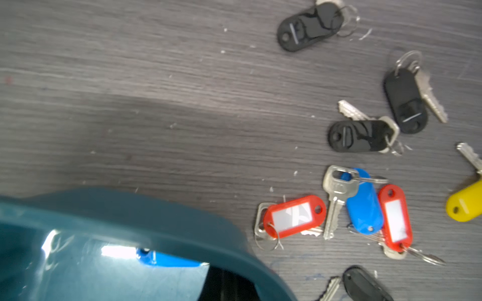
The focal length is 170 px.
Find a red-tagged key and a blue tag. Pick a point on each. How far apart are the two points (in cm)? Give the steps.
Red-tagged key: at (300, 214), depth ~ 12.1 cm
Blue tag: at (365, 213), depth ~ 12.2 cm
Gap across the image ~ 4.8 cm
Depth gap = 12.2 - 12.1 = 0.1 cm
Distance = sqrt(gap across the image**2 + depth gap**2) = sqrt(4.8**2 + 0.1**2) = 4.8 cm
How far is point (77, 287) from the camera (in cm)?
11.1
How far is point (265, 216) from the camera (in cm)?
11.9
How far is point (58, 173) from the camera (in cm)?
11.1
